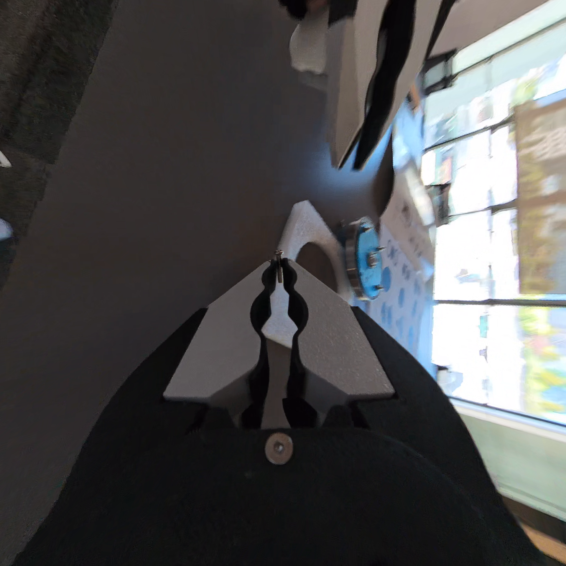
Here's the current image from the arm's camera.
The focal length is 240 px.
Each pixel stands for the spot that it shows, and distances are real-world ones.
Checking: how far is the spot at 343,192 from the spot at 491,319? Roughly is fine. Approx. 355 cm.
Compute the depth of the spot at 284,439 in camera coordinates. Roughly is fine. Approx. 5 cm.
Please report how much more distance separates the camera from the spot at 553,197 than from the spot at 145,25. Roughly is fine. Approx. 255 cm.
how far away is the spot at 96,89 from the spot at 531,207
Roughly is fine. Approx. 410 cm.
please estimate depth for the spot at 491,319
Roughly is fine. Approx. 283 cm.
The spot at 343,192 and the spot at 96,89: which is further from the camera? The spot at 343,192.
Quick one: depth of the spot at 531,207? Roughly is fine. Approx. 279 cm.
